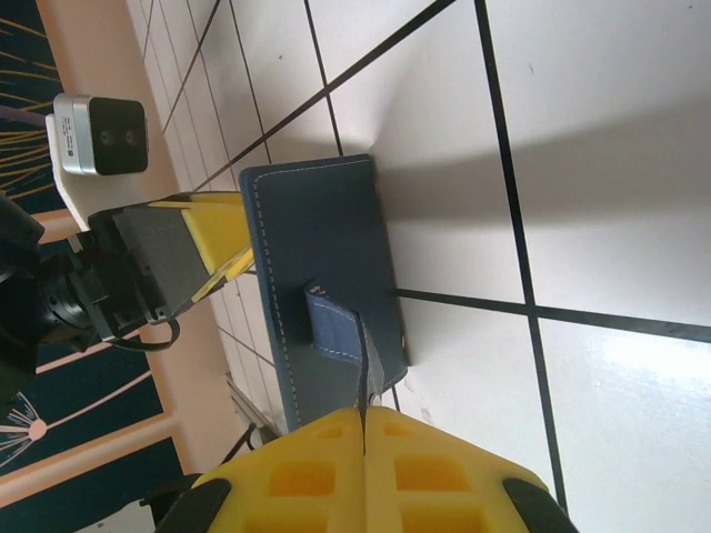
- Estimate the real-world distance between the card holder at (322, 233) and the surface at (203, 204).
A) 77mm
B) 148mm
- A) 77mm
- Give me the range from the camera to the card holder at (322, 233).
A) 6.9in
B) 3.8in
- A) 6.9in
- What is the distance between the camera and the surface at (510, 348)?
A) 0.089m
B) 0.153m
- B) 0.153m
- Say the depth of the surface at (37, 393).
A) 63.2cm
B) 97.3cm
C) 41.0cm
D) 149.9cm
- A) 63.2cm
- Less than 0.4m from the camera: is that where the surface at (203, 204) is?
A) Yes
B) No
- A) Yes
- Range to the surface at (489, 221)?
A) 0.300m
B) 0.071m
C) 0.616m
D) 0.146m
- D) 0.146m
